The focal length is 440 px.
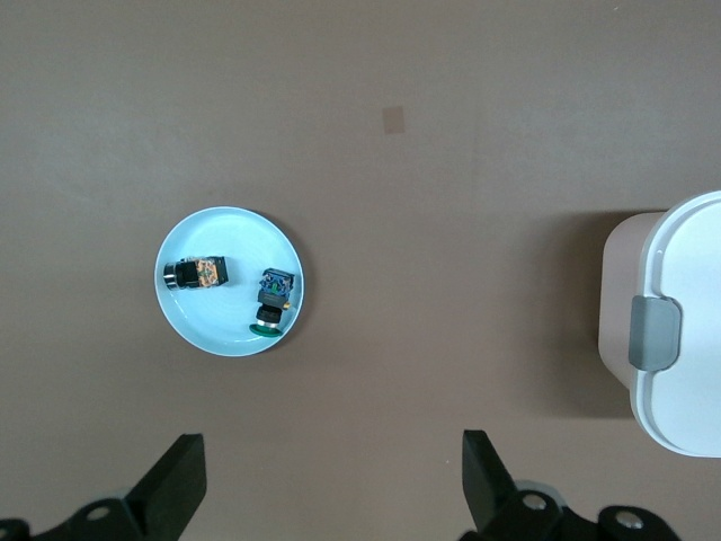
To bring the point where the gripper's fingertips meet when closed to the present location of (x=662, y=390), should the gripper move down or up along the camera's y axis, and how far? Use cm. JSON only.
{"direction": "down", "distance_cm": 3.8}

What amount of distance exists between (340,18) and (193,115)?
0.672 feet

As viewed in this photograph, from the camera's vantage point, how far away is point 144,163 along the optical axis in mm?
531

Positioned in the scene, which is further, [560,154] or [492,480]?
[560,154]

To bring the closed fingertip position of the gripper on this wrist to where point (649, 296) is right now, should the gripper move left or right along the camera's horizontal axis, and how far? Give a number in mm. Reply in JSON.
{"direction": "right", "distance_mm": 254}

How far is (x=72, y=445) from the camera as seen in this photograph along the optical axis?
0.60 metres

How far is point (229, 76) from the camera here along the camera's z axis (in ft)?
1.66

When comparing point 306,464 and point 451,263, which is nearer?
point 451,263

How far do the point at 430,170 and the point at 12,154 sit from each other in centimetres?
51.8

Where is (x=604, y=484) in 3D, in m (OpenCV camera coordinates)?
(0.309, 0.268, 0.556)

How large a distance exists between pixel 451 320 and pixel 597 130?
10.77 inches

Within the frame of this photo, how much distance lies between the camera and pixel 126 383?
0.58m

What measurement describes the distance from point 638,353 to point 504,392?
197mm

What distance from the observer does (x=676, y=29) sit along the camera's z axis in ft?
1.53

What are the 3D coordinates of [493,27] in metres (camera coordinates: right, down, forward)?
(0.144, -0.274, 0.479)

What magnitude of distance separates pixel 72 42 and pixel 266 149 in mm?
262

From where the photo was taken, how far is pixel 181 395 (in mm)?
577

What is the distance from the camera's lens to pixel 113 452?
599 mm

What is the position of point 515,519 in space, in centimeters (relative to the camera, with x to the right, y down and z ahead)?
(3.4, 5.5, 9.8)

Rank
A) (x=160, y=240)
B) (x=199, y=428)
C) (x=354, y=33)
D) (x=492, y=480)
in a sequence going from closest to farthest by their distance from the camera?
(x=492, y=480) → (x=354, y=33) → (x=160, y=240) → (x=199, y=428)

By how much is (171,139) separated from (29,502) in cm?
55.5

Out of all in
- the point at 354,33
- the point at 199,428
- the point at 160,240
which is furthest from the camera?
the point at 199,428

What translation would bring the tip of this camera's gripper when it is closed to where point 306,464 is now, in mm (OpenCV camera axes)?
(-66, 191, 417)

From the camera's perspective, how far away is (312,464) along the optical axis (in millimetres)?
581

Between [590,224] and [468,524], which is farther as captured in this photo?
[468,524]

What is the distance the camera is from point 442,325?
0.54 m

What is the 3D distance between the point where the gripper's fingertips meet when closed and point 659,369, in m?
0.34
